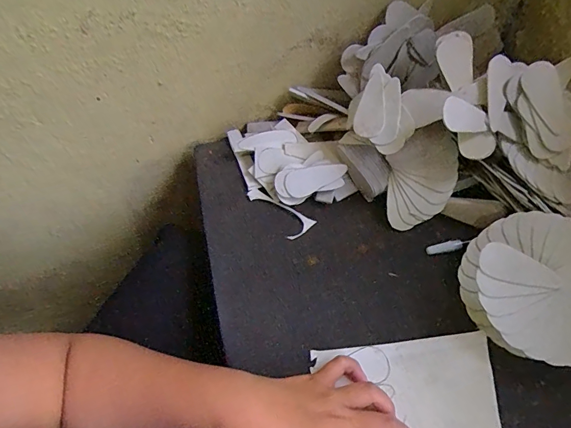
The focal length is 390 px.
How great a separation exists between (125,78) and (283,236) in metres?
0.247

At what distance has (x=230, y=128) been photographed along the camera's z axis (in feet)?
1.717

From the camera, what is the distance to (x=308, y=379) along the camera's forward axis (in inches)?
13.23

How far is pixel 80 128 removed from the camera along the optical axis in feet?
1.502

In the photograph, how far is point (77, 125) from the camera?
1.491 ft

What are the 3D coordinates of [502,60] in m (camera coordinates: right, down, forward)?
(0.207, -0.146, 0.368)

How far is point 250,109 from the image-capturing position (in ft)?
1.670

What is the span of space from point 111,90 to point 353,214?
1.005ft

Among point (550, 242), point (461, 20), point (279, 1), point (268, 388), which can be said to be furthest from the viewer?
point (461, 20)

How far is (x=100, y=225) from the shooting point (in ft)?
2.020

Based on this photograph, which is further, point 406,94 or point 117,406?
point 406,94

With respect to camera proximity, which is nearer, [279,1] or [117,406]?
[117,406]

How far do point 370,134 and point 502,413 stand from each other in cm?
27.7

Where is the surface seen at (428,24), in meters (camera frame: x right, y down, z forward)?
(0.160, -0.211, 0.432)

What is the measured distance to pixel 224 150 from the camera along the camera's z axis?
0.501 meters

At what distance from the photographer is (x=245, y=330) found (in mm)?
374

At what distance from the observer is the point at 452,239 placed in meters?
0.415

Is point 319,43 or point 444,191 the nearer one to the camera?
point 444,191

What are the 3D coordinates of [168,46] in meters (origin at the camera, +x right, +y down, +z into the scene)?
(-0.125, -0.178, 0.411)

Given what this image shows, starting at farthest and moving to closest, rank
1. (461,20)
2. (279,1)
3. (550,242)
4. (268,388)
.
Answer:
(461,20), (279,1), (550,242), (268,388)

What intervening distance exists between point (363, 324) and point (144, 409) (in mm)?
209

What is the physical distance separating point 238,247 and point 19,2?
0.297m

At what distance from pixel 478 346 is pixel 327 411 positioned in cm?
15.2
